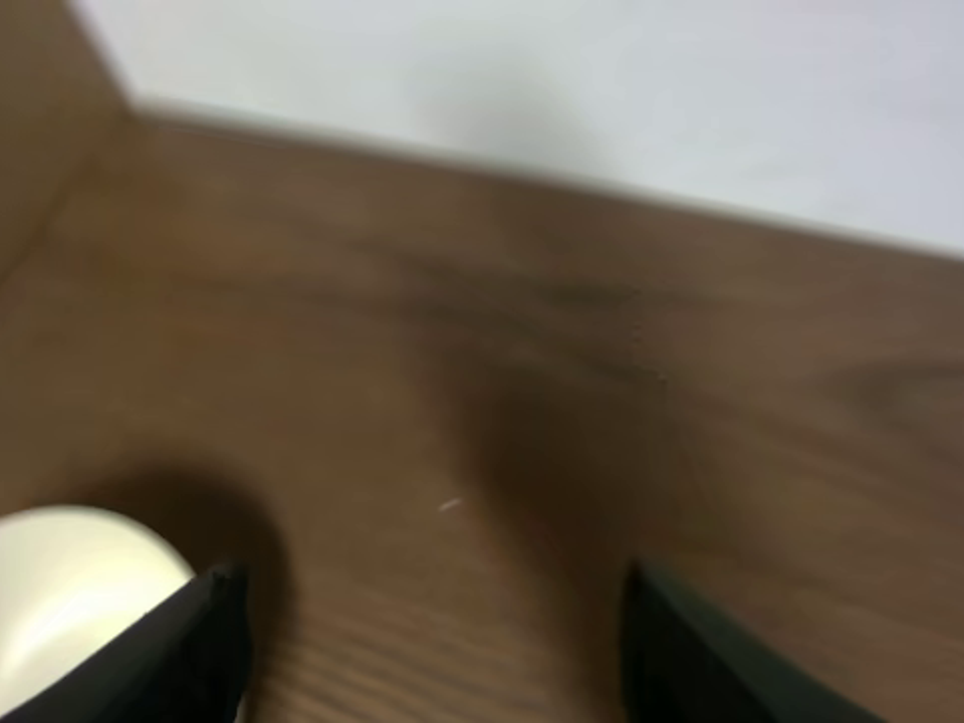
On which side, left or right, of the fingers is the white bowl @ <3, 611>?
left
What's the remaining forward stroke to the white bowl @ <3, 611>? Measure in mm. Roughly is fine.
139
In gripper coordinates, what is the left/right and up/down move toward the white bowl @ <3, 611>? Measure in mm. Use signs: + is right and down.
(-187, 155)
